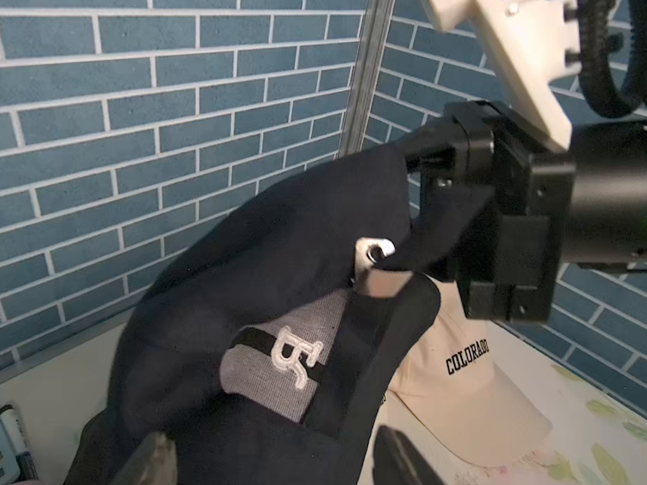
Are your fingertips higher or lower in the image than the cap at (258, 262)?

In the image, the fingertips appear lower than the cap at (258, 262).

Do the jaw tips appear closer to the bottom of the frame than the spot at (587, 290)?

Yes.

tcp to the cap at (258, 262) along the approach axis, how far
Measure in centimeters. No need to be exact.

Around 8 centimeters forward.

